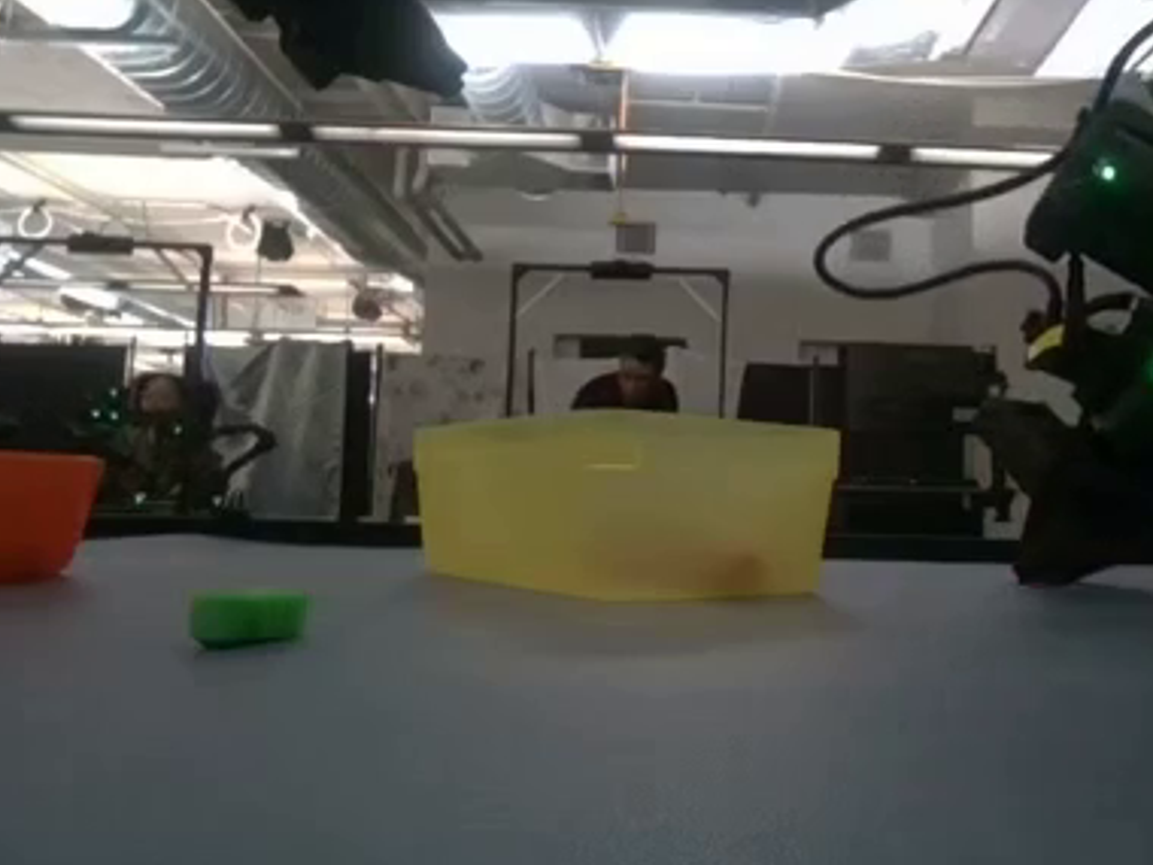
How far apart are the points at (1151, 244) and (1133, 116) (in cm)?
6.5
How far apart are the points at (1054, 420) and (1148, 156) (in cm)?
12.2
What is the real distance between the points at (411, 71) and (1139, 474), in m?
0.371
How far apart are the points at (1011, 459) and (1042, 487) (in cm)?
1.9
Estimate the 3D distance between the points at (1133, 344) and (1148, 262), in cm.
4.8
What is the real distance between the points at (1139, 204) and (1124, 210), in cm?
0.6
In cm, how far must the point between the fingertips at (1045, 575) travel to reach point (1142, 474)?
8.9
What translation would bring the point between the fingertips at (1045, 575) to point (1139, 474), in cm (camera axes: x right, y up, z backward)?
2.1, 5.8, 6.5
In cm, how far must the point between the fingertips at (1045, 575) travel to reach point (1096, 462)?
11.9
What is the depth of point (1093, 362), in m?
0.480
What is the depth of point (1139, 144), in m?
0.437
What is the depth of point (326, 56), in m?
0.419
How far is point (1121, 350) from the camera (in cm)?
46.8
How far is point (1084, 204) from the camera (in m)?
0.436
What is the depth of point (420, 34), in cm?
39.0
